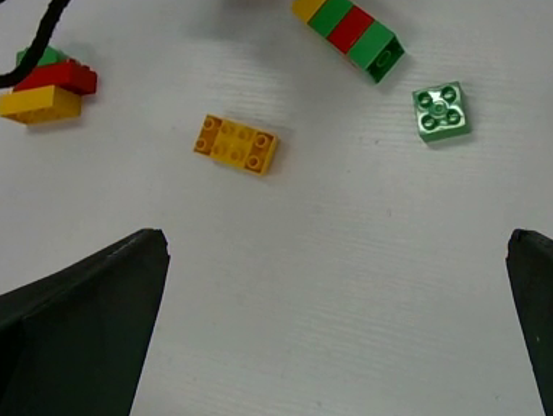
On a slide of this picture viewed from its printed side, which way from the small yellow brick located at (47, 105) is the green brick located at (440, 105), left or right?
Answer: right
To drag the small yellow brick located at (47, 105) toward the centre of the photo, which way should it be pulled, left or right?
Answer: right
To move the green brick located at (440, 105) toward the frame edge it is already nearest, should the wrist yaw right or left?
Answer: left
